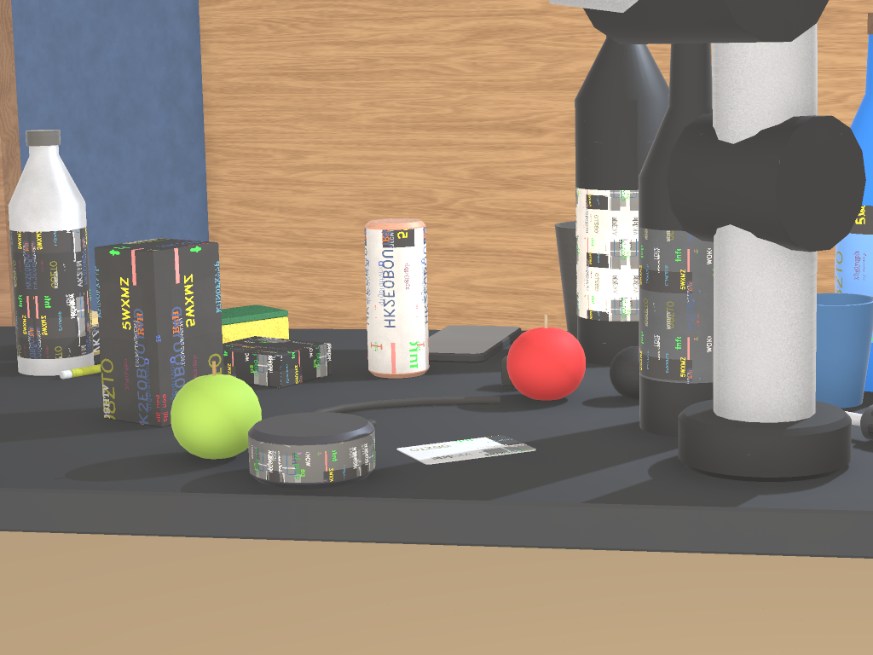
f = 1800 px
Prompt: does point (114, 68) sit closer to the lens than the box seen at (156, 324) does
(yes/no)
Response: no

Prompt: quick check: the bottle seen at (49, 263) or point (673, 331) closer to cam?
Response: point (673, 331)

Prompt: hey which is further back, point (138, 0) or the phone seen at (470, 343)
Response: point (138, 0)

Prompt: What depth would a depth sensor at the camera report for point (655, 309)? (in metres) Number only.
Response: 1.30

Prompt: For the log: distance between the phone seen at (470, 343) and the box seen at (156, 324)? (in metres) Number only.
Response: 0.40

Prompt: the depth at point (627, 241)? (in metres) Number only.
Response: 1.57

